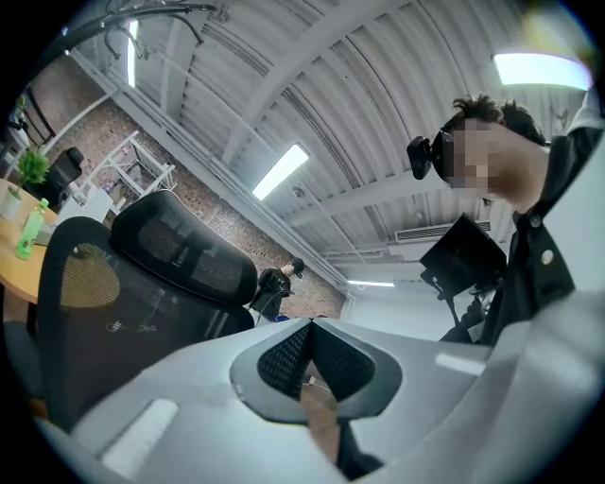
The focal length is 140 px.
Q: How far off is the spot at [398, 129] from whoever took this picture? No need to be exact. Write numbers in words.
A: Four feet
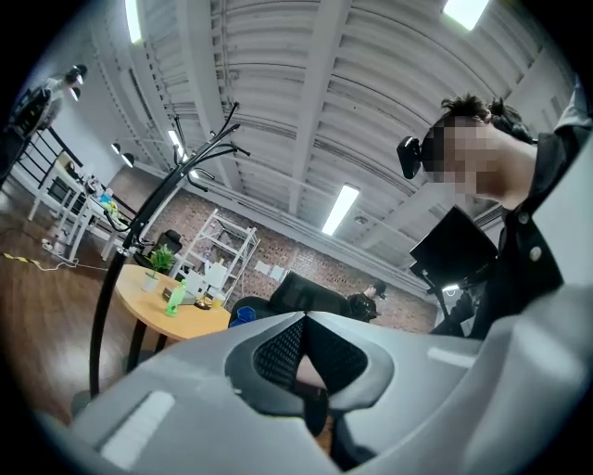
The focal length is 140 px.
Q: How far off is the spot at [356, 250] from whoever took this picture? No need to be exact. Write numbers in words.
A: Nine feet
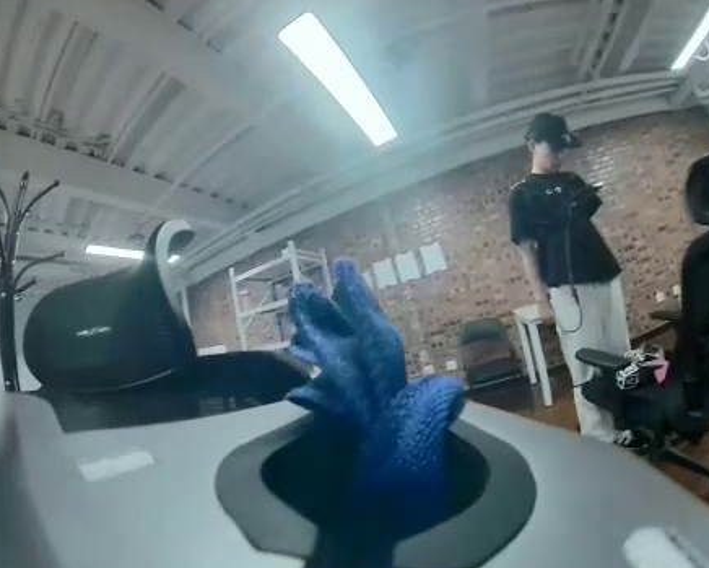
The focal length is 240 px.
Q: How far off is the spot at [446, 165] from whoever took this picture? No need to be exact. Write numbers in words.
A: Seven feet
